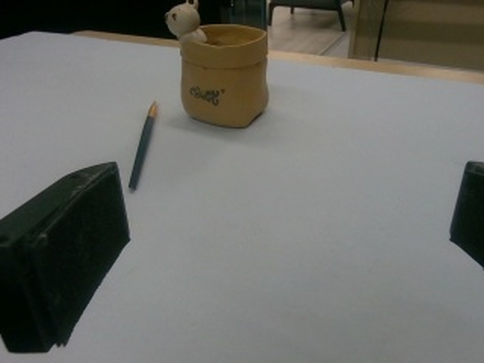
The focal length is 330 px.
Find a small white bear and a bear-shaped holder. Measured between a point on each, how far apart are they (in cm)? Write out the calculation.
Small white bear: pixel (180, 18), depth ≈ 27.0 cm
Bear-shaped holder: pixel (224, 88), depth ≈ 28.8 cm
Gap in the image plane ≈ 6.3 cm
Depth gap = 28.8 - 27.0 = 1.8 cm
Straight-line distance = sqrt(gap in the image plane^2 + depth gap^2) = sqrt(6.3^2 + 1.8^2) = 6.6 cm
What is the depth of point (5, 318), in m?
0.055
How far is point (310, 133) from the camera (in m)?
0.302
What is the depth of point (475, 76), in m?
0.450
